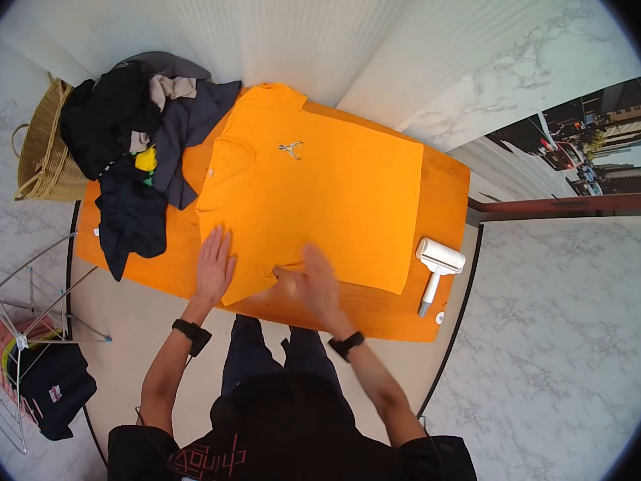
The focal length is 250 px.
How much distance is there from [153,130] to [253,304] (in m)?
0.493

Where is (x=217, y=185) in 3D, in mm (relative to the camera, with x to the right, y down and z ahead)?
(-251, -135, 560)

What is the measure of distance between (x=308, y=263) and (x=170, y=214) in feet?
1.219

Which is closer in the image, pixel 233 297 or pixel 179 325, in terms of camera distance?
pixel 179 325

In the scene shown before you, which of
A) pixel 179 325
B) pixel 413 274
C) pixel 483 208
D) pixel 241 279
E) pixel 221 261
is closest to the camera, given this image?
pixel 179 325

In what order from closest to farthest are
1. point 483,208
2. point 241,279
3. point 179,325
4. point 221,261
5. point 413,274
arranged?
1. point 179,325
2. point 221,261
3. point 241,279
4. point 413,274
5. point 483,208

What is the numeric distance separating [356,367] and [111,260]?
648 millimetres

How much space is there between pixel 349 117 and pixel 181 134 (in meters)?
0.451

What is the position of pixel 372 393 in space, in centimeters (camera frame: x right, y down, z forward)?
(10.5, 29.7, 40.7)

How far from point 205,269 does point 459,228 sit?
2.386ft

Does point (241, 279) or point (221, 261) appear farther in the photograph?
point (241, 279)

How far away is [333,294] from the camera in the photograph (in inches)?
20.08

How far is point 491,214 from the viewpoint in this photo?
1.372 m

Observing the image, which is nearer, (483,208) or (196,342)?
(196,342)

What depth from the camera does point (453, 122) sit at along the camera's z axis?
550 millimetres

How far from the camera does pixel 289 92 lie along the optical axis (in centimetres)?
57.9

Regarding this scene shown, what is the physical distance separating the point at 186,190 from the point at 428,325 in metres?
0.788

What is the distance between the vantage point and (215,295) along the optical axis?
0.501m

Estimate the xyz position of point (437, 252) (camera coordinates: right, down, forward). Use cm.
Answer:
(32.9, 3.2, 64.1)

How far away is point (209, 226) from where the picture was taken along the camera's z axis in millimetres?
556

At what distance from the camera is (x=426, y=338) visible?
0.689 metres

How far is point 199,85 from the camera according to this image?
505 mm

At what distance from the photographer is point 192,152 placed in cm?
55.2
